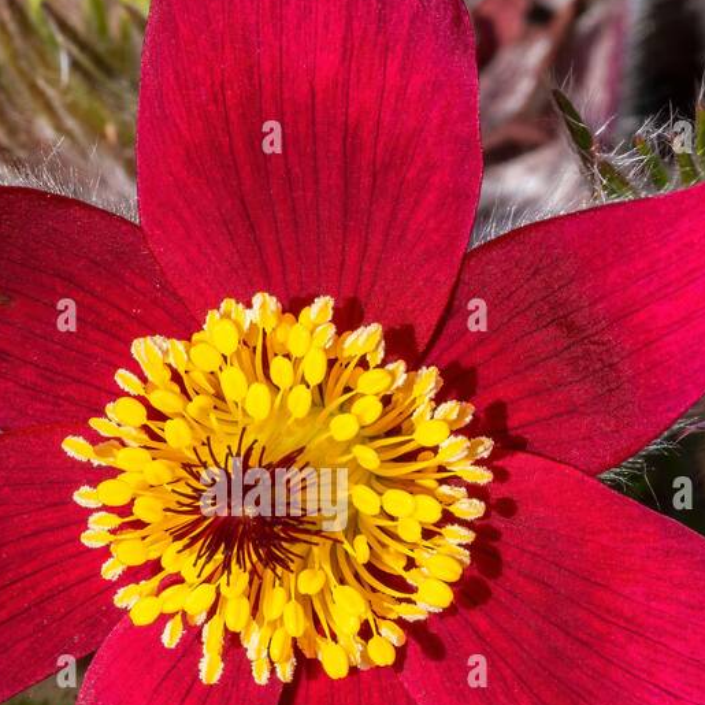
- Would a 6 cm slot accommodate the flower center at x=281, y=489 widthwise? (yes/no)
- Yes.
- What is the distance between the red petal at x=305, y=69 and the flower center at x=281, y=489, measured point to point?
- 3 cm.
